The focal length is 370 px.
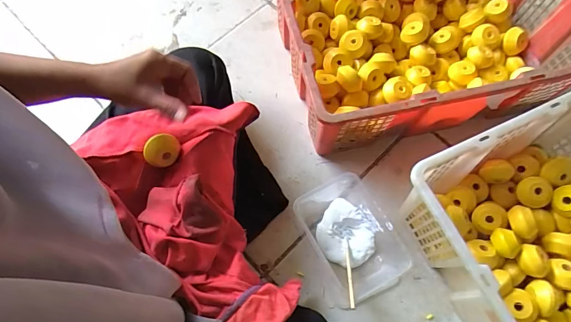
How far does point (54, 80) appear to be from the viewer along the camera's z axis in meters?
0.41

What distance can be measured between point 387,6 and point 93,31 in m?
0.58

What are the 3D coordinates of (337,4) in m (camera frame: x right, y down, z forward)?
(0.094, -0.286, 0.696)

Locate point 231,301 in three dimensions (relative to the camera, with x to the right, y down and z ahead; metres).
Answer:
(-0.068, 0.177, 0.455)

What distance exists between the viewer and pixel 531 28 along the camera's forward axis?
71.9 cm

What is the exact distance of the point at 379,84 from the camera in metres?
0.64

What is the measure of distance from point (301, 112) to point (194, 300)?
390 mm

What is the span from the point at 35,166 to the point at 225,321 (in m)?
0.28

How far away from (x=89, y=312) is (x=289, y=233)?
38.9cm

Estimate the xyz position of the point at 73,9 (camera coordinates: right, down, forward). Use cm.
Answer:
(-43.9, -31.2, 76.3)

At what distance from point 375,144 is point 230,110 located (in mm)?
272

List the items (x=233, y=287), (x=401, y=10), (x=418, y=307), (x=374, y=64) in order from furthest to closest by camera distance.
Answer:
(x=401, y=10)
(x=374, y=64)
(x=418, y=307)
(x=233, y=287)

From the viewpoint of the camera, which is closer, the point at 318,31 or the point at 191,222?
the point at 191,222

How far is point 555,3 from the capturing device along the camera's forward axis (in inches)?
26.76

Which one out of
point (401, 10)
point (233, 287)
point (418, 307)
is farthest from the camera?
point (401, 10)

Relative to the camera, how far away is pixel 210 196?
1.612ft

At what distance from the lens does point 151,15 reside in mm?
764

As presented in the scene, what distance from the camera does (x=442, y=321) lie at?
56.7cm

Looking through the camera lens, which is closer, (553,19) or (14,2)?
(553,19)

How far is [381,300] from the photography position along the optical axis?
1.886ft

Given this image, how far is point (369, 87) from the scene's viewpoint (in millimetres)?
636

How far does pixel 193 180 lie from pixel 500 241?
0.45 metres

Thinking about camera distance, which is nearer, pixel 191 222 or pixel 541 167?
pixel 191 222
